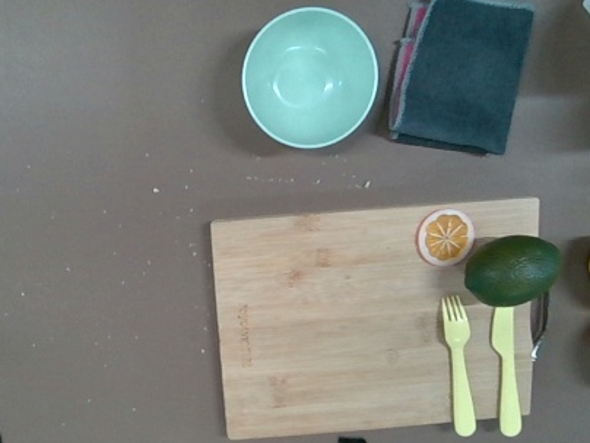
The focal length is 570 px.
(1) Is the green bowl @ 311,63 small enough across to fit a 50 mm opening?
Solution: no
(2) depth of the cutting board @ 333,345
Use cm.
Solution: 58.4 cm
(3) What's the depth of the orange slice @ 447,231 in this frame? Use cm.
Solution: 55.7 cm
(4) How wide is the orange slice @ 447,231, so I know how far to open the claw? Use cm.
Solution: 5.7 cm
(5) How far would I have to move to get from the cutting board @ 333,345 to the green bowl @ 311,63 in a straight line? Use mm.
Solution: 282 mm
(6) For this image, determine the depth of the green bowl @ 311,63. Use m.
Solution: 0.531 m
